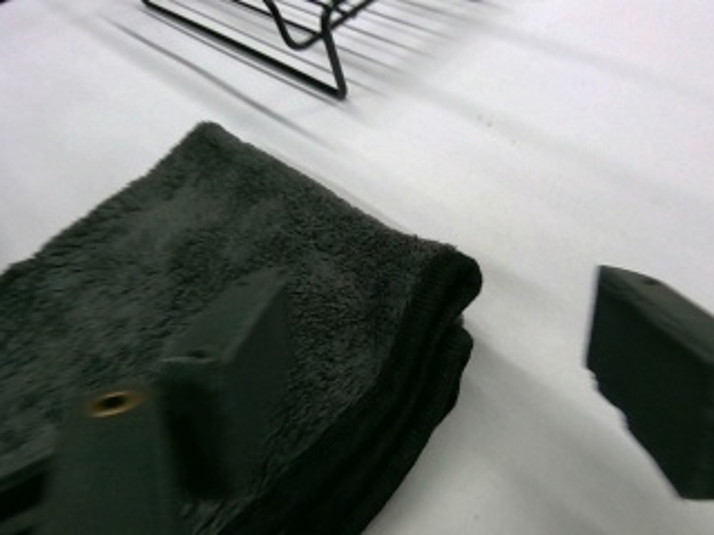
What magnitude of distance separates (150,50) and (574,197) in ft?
0.85

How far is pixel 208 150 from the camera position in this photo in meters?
0.20

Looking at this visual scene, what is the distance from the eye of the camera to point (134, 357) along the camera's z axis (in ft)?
0.46

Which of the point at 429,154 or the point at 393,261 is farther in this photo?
the point at 429,154

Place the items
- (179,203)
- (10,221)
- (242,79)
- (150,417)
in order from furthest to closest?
1. (242,79)
2. (10,221)
3. (179,203)
4. (150,417)

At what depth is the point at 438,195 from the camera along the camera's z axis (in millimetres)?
184

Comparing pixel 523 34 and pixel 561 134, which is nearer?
pixel 561 134

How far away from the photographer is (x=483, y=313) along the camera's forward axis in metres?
0.15

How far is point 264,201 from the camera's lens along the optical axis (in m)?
0.17

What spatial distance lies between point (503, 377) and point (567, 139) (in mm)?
106

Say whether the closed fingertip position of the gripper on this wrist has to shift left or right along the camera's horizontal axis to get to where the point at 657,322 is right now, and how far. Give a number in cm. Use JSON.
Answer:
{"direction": "right", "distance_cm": 2.9}

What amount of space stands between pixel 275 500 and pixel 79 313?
92mm

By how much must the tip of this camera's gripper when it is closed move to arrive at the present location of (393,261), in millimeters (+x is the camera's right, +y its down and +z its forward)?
(-7, -8, 29)

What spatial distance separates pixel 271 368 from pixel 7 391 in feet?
0.35

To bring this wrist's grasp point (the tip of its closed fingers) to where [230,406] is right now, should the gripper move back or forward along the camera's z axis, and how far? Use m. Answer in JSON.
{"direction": "back", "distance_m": 0.042}

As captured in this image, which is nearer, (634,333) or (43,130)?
(634,333)

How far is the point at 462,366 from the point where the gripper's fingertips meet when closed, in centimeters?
3.4

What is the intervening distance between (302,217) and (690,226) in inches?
5.13

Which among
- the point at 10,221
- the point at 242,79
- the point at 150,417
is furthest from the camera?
the point at 242,79

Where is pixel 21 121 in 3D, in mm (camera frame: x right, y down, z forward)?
(-181, -79, 277)

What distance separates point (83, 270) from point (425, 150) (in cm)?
13.3

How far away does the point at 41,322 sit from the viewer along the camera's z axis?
16.1 centimetres

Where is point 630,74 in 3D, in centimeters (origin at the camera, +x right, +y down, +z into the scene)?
(12.0, -8.5, 20.3)

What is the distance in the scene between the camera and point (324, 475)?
11.4 cm

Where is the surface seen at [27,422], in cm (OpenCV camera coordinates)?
(-8.8, 4.2, 13.7)

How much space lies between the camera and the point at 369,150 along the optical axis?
207 millimetres

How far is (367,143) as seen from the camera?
0.687 feet
